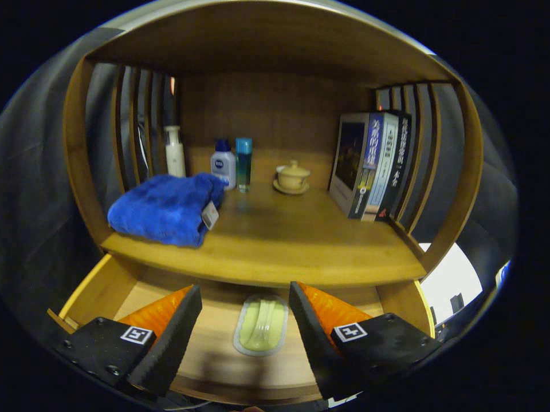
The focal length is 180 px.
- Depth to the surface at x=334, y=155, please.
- Approx. 18.1 inches
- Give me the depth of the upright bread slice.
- I can't see the upright bread slice here.
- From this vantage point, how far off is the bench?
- I can't see the bench here.
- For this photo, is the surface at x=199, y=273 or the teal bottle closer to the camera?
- The surface at x=199, y=273
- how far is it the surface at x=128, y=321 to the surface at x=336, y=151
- Approx. 20.4 inches
